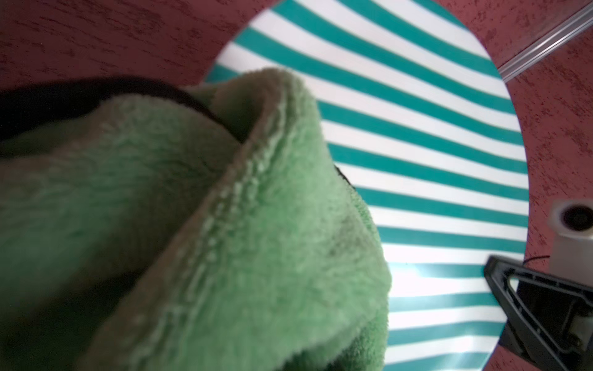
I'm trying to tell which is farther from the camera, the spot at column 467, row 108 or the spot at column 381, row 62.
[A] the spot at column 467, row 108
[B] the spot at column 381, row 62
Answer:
A
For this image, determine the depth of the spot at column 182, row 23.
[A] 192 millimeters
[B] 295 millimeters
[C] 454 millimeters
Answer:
B
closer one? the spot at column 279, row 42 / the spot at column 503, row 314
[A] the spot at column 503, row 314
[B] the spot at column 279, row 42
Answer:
B
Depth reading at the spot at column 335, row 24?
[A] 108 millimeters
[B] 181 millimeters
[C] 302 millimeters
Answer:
A
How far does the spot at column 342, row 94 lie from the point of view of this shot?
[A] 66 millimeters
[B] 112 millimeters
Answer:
B
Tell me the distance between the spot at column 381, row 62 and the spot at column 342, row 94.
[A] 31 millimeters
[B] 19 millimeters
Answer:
A
